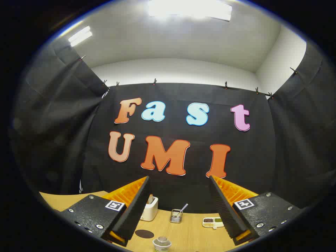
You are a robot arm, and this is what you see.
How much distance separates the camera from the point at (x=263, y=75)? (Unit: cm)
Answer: 152.8 centimetres
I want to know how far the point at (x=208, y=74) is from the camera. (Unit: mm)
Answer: 1934 millimetres
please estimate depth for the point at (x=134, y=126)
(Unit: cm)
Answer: 104.5 centimetres
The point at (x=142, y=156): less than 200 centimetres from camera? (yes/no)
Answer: Yes
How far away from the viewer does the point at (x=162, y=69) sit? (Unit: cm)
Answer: 213.1 centimetres
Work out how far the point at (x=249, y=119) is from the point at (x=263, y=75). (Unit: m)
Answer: 1.857 metres
